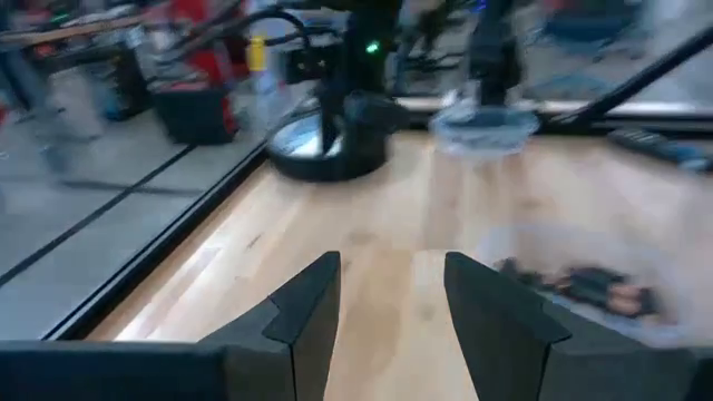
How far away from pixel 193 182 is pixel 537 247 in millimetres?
2203

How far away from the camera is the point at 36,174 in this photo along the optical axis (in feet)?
8.25

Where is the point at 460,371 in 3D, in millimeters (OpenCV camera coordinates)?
(76, 125, 268)

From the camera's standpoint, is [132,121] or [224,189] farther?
[132,121]

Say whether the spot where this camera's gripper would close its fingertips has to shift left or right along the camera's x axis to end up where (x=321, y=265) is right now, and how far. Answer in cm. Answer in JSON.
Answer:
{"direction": "left", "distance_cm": 2.0}

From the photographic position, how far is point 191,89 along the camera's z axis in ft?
8.26

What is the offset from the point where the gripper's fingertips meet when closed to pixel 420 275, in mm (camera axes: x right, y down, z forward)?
(51, 52, 246)

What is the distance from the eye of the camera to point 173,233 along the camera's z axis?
0.42 metres

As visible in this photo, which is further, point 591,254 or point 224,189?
point 224,189

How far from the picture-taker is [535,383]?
6.2 cm

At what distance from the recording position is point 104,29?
3106 mm

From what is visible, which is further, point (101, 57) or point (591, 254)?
point (101, 57)

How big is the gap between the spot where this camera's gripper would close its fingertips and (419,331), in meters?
0.21

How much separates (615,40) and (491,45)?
9.046 feet

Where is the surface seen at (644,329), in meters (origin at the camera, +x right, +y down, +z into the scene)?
(0.202, 0.089, 0.253)

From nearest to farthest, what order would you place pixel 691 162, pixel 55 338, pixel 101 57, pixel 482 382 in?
pixel 482 382 < pixel 55 338 < pixel 691 162 < pixel 101 57

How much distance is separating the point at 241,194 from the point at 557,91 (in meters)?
2.89

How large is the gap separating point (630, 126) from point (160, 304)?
703mm

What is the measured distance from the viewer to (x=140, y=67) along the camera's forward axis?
132.16 inches

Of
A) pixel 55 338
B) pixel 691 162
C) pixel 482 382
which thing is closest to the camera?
pixel 482 382

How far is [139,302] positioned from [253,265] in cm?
11.3

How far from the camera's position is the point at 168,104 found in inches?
102.67

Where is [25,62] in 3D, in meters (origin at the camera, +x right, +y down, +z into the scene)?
(-2.628, -1.110, 2.817)

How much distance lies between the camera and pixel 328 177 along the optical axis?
525 mm

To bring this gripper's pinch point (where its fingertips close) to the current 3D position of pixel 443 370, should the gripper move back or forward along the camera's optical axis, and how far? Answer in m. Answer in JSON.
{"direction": "forward", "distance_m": 0.160}

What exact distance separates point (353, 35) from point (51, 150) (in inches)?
127.12

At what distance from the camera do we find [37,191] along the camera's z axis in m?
2.28
